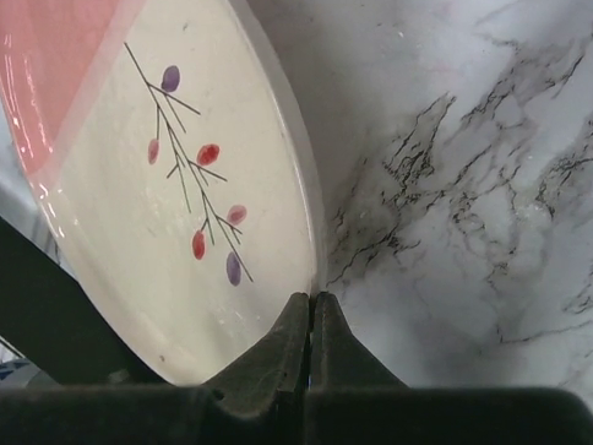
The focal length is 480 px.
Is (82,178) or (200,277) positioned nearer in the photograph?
(200,277)

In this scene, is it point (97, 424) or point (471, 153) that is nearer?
point (97, 424)

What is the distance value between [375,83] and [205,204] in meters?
0.08

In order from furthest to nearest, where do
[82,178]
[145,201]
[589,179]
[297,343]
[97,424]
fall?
[82,178] → [145,201] → [589,179] → [297,343] → [97,424]

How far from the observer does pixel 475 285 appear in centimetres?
20.0

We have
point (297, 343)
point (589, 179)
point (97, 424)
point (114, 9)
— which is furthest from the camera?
point (114, 9)

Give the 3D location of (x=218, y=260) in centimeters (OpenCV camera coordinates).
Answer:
(-3.1, 1.5, 19.4)

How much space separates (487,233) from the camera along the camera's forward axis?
7.42 inches

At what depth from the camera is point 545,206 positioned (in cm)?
17.4

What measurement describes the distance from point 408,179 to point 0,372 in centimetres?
26.4

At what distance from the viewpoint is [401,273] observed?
0.21m

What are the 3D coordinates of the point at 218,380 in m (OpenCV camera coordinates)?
(-0.013, 0.028, 0.084)

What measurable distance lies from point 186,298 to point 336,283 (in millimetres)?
70

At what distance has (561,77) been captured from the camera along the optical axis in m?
0.15

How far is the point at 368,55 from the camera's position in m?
0.18

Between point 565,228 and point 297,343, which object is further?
point 565,228

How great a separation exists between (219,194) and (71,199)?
4.16 inches

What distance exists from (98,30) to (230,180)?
8.2 cm

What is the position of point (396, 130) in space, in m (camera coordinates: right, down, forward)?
(0.039, -0.036, 0.187)

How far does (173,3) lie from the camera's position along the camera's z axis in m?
0.17

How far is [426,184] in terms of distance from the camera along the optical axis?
19.1 centimetres

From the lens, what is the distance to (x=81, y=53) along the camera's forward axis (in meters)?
0.20

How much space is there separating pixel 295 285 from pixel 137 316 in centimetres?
12.3
